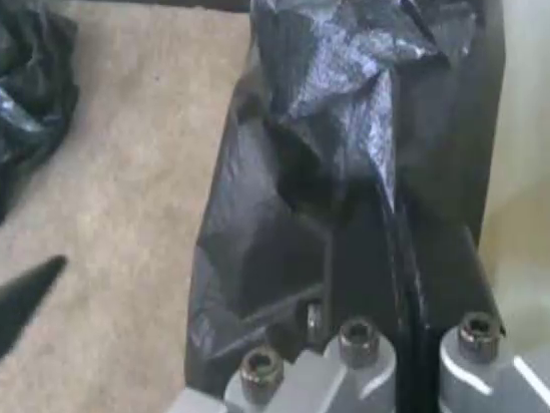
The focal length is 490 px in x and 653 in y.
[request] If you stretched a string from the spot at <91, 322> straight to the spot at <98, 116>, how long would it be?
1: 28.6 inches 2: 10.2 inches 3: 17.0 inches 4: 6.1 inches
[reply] 2: 10.2 inches
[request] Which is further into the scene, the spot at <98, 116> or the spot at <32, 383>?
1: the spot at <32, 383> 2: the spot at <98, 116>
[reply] 2: the spot at <98, 116>
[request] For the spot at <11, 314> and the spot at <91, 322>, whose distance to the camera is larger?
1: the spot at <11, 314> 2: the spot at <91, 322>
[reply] 2: the spot at <91, 322>
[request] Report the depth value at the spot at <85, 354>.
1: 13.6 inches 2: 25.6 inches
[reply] 2: 25.6 inches
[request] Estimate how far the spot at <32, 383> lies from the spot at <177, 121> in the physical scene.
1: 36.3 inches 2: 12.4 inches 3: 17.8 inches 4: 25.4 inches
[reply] 2: 12.4 inches
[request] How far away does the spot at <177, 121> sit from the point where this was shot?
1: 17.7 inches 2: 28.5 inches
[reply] 2: 28.5 inches
